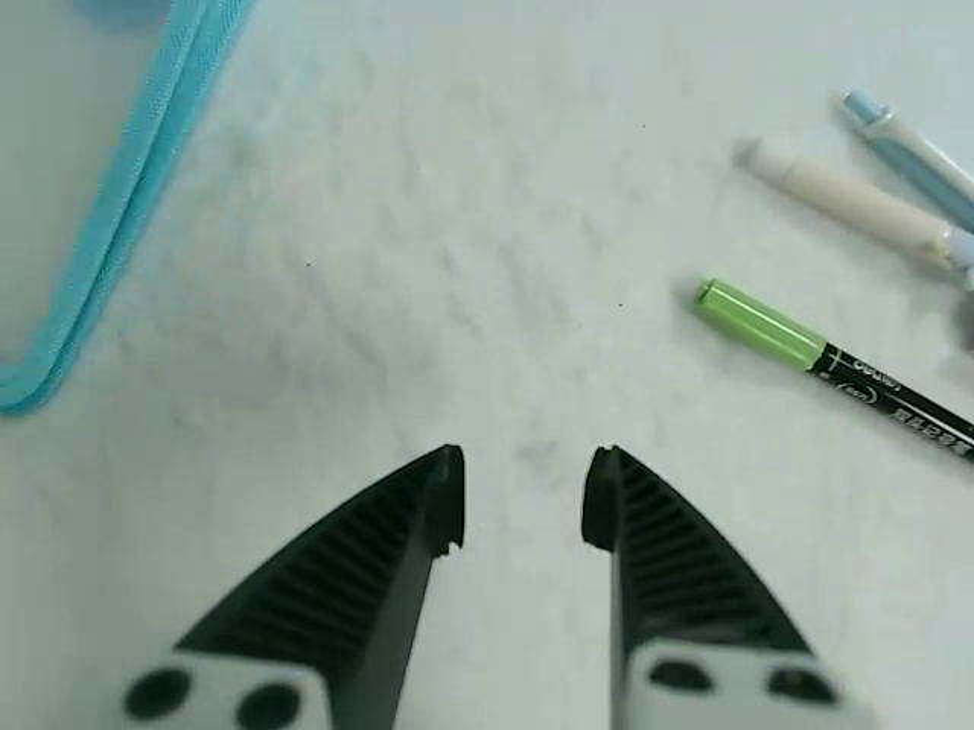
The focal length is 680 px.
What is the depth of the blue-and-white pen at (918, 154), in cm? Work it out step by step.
Physical size ≈ 1.5 cm
Endpoints: (900, 175), (929, 142)
Apparent size = √((929 - 900)² + (175 - 142)²) = 44 px
Distance = focal length · physical size / apparent size = 680 · 1.5 / 44 = 23.2 cm
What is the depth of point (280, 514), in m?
0.224
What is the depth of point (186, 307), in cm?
23.3
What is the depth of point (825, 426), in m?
0.219
